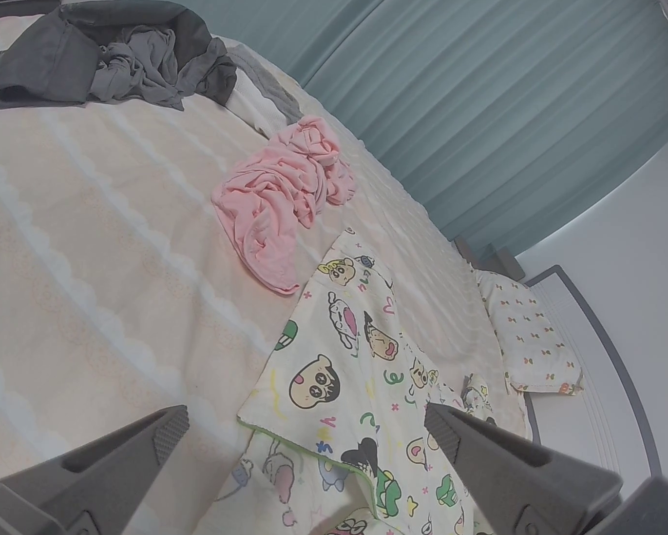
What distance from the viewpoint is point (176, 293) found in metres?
0.168

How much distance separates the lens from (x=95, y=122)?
0.180 m

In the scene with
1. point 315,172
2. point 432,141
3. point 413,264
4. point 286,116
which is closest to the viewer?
point 315,172

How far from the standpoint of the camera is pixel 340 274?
1.042ft

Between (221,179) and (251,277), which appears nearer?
(251,277)

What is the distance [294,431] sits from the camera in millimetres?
159

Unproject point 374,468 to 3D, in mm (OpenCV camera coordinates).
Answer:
(35, 153, 160)

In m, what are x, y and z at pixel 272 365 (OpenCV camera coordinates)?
(-0.049, 0.079, 0.191)

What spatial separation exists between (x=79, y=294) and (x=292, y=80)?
1.228 m

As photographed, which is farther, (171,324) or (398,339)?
(398,339)

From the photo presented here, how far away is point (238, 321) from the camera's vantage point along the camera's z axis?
0.195 m

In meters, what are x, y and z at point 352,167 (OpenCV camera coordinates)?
(0.054, -0.284, 0.695)

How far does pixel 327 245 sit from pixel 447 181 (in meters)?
1.311

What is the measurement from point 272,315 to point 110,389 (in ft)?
0.473

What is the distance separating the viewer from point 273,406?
0.169 metres

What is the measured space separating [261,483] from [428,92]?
5.114 ft

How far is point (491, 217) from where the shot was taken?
1499mm

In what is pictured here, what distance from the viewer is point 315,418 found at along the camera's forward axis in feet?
0.562

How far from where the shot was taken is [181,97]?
315mm

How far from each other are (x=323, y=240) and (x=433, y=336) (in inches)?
10.98

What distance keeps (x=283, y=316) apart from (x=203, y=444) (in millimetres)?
132

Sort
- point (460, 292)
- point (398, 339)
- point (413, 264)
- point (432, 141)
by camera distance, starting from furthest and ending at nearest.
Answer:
point (432, 141) → point (460, 292) → point (413, 264) → point (398, 339)

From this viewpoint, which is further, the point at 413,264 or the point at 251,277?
the point at 413,264
